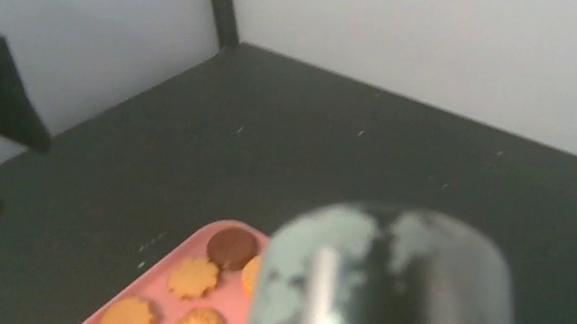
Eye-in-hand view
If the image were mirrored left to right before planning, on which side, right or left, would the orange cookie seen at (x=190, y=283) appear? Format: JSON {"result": "right"}
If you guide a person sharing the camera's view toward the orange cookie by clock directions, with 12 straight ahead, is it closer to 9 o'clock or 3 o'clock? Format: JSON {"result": "9 o'clock"}
